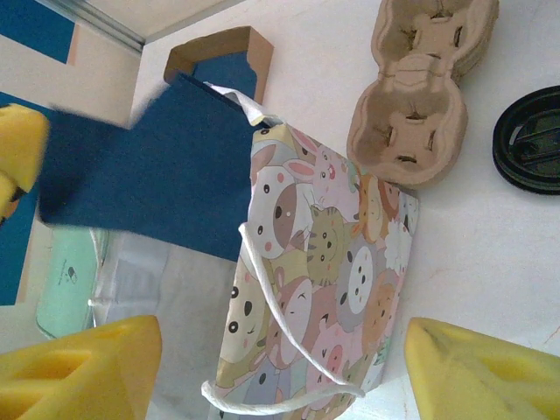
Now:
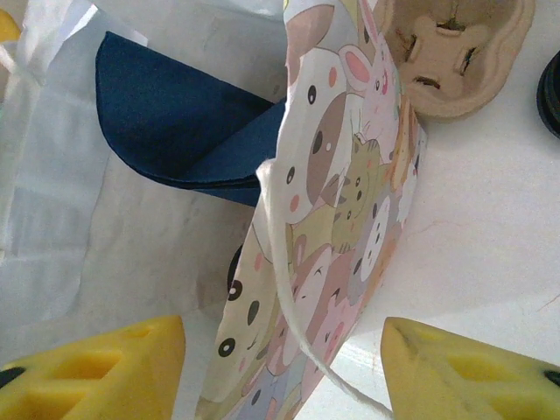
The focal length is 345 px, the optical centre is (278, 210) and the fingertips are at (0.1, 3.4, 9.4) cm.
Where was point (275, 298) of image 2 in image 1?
[264, 304]
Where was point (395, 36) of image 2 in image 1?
[372, 130]
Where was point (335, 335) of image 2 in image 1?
[334, 355]
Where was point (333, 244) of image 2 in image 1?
[312, 278]
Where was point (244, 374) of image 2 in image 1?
[249, 352]
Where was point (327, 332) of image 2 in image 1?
[324, 348]
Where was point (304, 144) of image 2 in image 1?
[267, 213]
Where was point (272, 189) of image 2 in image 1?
[248, 237]
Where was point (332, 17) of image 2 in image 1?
[274, 149]
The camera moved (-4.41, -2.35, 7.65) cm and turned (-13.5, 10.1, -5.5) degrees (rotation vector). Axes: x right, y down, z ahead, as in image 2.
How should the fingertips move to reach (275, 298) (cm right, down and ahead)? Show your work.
Match in image 1: (264, 304)
Lens distortion: small
Without the rotation = (264, 304) rotated by (13.5, -10.1, 5.5) degrees = (198, 217)
Shift in y = 217 − 298 = -81 px
Pixels from centre = 217 − 210 = 7 px
Depth = (focal length × move down − pixels from centre × move ahead) / shift = (345 × (-2.35) − 7 × 7.65) / (-81) = (-810.75 − 53.55) / (-81) = -864.3 / (-81) = 10.7 cm
Right of the camera = (x − centre x) × depth / focal length = (275 − 278) × 10.7 / 345 = -0.1 cm
Down from the camera = (y − centre y) × depth / focal length = (298 − 210) × 10.7 / 345 = 2.7 cm
Offset = (right, down, depth) − fingertips = (-0.1, 2.7, 10.7) − (0.1, 3.4, 9.4) = (-0.2, -0.7, 1.3) cm
Is that point where the fingertips would close? maybe
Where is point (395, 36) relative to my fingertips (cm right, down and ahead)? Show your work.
Match in image 1: (372, 130)
Lens distortion: small
Without the rotation = (372, 130) rotated by (13.5, -10.1, 5.5) degrees = (325, 49)
Shift in x = 325 − 395 = -70 px
Pixels from centre = 325 − 278 = 47 px
Depth = (focal length × move right − pixels from centre × move ahead) / shift = (345 × (-4.41) − 47 × 7.65) / (-70) = (-1521.45 − 359.55) / (-70) = -1881 / (-70) = 26.9 cm
Right of the camera ≈ 9.2 cm
Down from the camera ≈ -13.7 cm
Offset = (right, down, depth) − fingertips = (9.2, -13.7, 26.9) − (0.1, 3.4, 9.4) = (9.1, -17.1, 17.5) cm
Is that point where the fingertips would close? no
